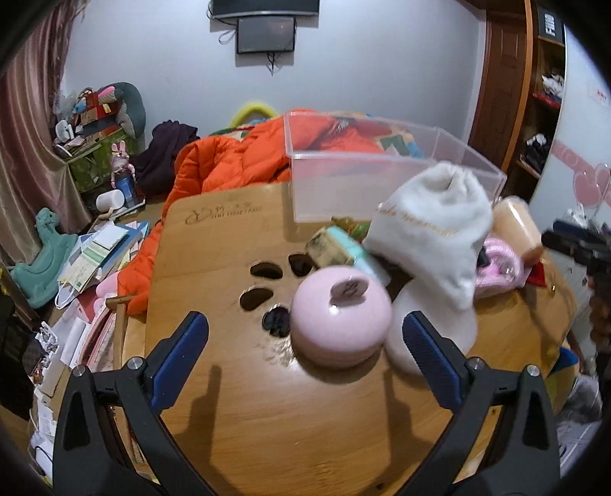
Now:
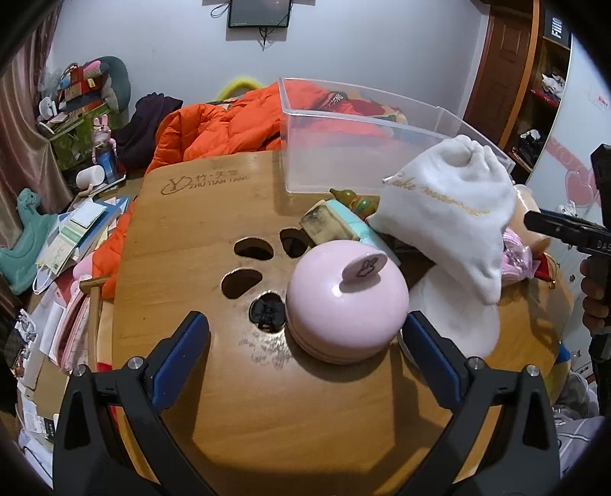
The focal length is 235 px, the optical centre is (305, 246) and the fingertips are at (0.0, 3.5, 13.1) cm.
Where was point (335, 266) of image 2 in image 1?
[326, 287]
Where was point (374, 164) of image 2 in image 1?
[375, 189]
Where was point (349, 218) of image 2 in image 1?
[347, 243]
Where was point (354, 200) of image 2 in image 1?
[351, 226]
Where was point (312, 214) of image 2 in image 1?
[314, 241]
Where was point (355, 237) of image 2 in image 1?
[349, 259]
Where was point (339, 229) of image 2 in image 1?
[336, 254]
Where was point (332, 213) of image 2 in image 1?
[331, 240]
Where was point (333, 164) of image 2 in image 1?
[336, 193]
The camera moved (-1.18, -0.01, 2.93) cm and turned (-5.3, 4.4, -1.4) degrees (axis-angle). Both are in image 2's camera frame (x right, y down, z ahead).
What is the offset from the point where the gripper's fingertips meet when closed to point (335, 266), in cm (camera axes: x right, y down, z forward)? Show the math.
In image 1: (326, 287)
Lens distortion: small
With the camera's turn undone = (326, 287) rotated by (5.3, -4.4, 1.4) degrees = (307, 265)
Disparity in x = 307 - 335 = -28 px
Pixels from centre = 307 - 305 = 2 px
Depth = (focal length * move right - pixels from centre * move ahead) / disparity = (235 * (-1.18) - 2 * 2.93) / (-28) = (-277.3 - 5.86) / (-28) = -283.16 / (-28) = 10.1 cm
Right of the camera = (x - centre x) * depth / focal length = (335 - 305) * 10.1 / 235 = 1.3 cm
Down from the camera = (y - centre y) * depth / focal length = (266 - 246) * 10.1 / 235 = 0.9 cm
Offset = (right, down, depth) - fingertips = (1.3, 0.9, 10.1) - (0.0, 3.5, 13.1) = (1.3, -2.6, -3.0) cm
Would the fingertips close on that exact spot? no
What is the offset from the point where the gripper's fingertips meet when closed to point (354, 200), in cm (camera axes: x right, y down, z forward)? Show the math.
In image 1: (351, 226)
Lens distortion: small
With the camera's turn undone = (351, 226) rotated by (5.3, -4.4, 1.4) degrees = (334, 205)
Disparity in x = 334 - 354 = -20 px
Pixels from centre = 334 - 305 = 29 px
Depth = (focal length * move right - pixels from centre * move ahead) / disparity = (235 * (-1.18) - 29 * 2.93) / (-20) = (-277.3 - 84.97) / (-20) = -362.27 / (-20) = 18.1 cm
Right of the camera = (x - centre x) * depth / focal length = (354 - 305) * 18.1 / 235 = 3.8 cm
Down from the camera = (y - centre y) * depth / focal length = (200 - 246) * 18.1 / 235 = -3.5 cm
Offset = (right, down, depth) - fingertips = (3.8, -3.5, 18.1) - (0.0, 3.5, 13.1) = (3.8, -7.0, 5.0) cm
Would the fingertips close on that exact spot? no
